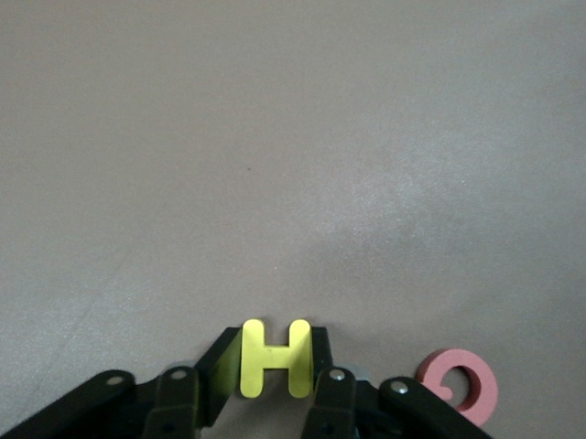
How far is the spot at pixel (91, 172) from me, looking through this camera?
Approx. 17.0 cm
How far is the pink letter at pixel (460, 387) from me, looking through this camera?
Approx. 15.7 cm
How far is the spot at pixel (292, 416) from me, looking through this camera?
Approx. 15.1 cm
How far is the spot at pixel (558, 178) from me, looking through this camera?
Approx. 18.1 cm
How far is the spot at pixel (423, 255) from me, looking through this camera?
Approx. 16.9 cm
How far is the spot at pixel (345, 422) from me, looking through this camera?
Approx. 8.7 cm
